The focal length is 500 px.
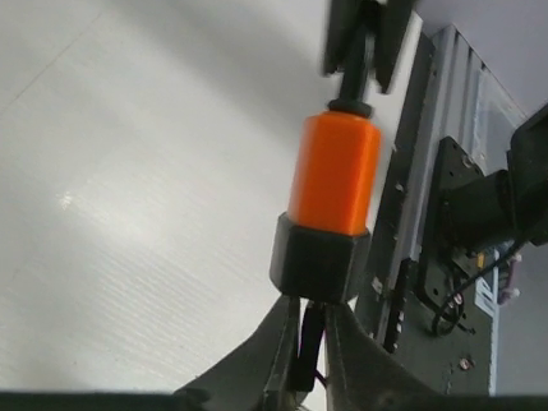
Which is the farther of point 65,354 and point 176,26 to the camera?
point 176,26

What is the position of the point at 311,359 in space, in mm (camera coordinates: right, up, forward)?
(9, -37, 116)

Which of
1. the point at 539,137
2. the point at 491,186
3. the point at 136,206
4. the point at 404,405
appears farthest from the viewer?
the point at 491,186

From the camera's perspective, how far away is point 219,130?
0.332m

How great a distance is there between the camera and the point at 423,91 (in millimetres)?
557

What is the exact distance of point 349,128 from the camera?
0.352 feet

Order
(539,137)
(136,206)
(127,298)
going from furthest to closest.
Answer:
(539,137)
(136,206)
(127,298)

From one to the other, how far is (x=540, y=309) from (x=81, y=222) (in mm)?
484

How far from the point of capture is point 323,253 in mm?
108

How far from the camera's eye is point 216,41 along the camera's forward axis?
361 millimetres

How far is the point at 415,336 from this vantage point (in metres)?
0.373

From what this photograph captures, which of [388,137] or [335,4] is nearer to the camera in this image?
[335,4]

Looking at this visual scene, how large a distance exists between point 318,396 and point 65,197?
185mm

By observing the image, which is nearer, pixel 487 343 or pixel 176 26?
pixel 176 26

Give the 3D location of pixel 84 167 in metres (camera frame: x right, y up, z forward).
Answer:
(-0.097, 0.019, 0.268)

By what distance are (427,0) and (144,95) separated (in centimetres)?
46.7

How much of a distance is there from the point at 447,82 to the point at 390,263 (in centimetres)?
27.2

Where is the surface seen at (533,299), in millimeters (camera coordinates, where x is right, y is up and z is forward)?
(285, -103, 514)

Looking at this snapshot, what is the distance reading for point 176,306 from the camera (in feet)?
0.879

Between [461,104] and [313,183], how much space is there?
0.525m

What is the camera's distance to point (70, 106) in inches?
10.85

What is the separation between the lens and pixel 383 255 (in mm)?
413
